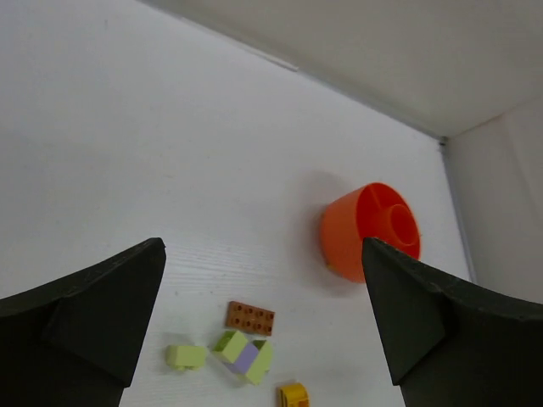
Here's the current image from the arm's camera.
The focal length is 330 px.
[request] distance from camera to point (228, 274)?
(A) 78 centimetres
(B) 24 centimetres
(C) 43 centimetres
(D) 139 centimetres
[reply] (C) 43 centimetres
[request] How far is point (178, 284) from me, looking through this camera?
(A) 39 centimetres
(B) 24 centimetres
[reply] (A) 39 centimetres
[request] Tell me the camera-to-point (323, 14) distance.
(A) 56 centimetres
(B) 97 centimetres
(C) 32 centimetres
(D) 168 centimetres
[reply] (A) 56 centimetres
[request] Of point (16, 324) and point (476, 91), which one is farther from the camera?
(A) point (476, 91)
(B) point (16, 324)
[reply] (A) point (476, 91)
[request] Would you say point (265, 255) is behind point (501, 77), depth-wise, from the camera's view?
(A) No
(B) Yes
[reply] (A) No
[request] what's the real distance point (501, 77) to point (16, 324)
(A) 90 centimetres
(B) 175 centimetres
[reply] (A) 90 centimetres
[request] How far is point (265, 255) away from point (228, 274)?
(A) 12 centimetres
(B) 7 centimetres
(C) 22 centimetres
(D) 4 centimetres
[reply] (B) 7 centimetres
